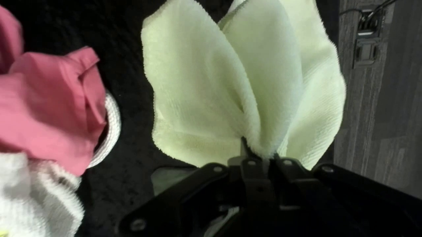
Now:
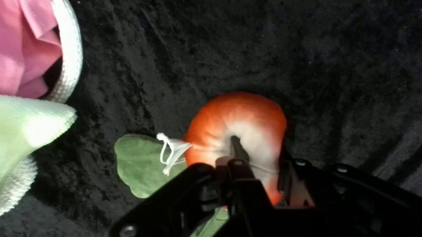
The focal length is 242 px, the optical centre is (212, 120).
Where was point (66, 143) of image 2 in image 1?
[97, 188]
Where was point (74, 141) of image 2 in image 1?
[104, 185]
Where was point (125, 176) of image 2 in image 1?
hidden
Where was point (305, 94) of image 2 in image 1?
hidden
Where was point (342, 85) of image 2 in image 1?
hidden
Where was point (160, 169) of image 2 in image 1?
hidden
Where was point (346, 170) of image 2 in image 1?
on the gripper
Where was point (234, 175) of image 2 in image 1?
on the gripper
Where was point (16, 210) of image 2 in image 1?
out of view
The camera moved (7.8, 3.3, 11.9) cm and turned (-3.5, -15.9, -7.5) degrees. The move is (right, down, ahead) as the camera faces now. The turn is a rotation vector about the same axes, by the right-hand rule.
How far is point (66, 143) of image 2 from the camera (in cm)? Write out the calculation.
In image 1: (97, 188)
Lens distortion: small
Corrected for the turn = (97, 188) rotated by (3.5, 15.9, 7.5) degrees = (166, 157)
Disparity in x = 166 − 66 = 100 px
Pixels from centre = 166 − 212 = -46 px
Depth = (focal length × move right − pixels from centre × move ahead) ÷ disparity = (242 × 7.8 − (-46) × 11.9) ÷ 100 = (1887.6 − (-547.4)) ÷ 100 = 2435 ÷ 100 = 24.4 cm
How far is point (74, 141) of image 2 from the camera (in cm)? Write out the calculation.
In image 1: (104, 185)
Lens distortion: small
Corrected for the turn = (104, 185) rotated by (3.5, 15.9, 7.5) degrees = (172, 156)
Disparity in x = 172 − 74 = 98 px
Pixels from centre = 172 − 212 = -40 px
Depth = (focal length × move right − pixels from centre × move ahead) ÷ disparity = (242 × 7.8 − (-40) × 11.9) ÷ 98 = (1887.6 − (-476)) ÷ 98 = 2363.6 ÷ 98 = 24.1 cm
